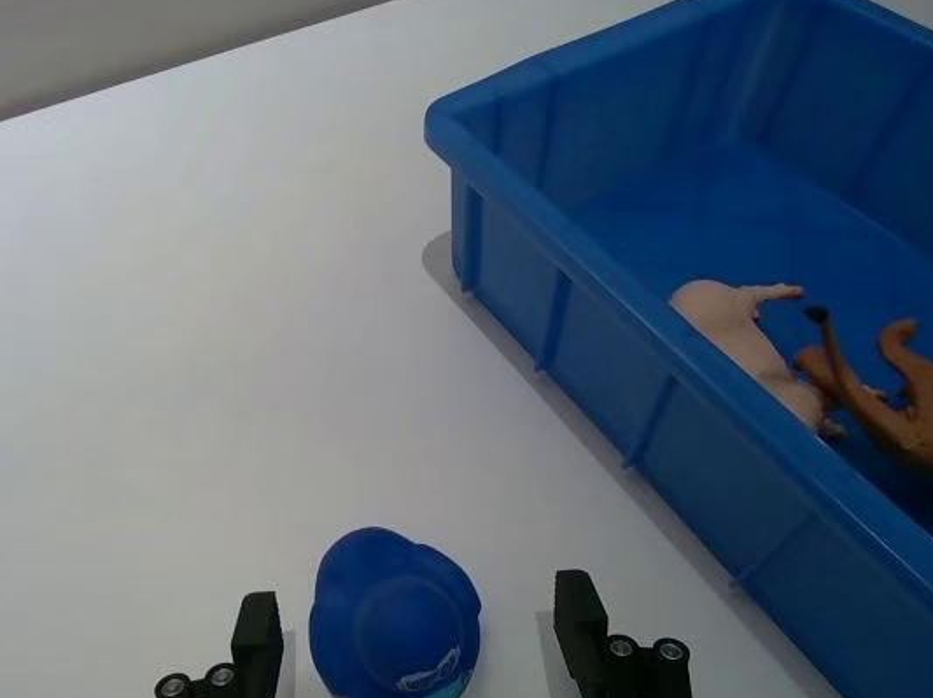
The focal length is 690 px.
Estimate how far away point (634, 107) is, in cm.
26.9
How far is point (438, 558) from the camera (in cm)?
18.8
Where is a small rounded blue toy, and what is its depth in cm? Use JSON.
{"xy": [392, 635], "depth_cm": 16.0}
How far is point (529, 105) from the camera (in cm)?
23.8
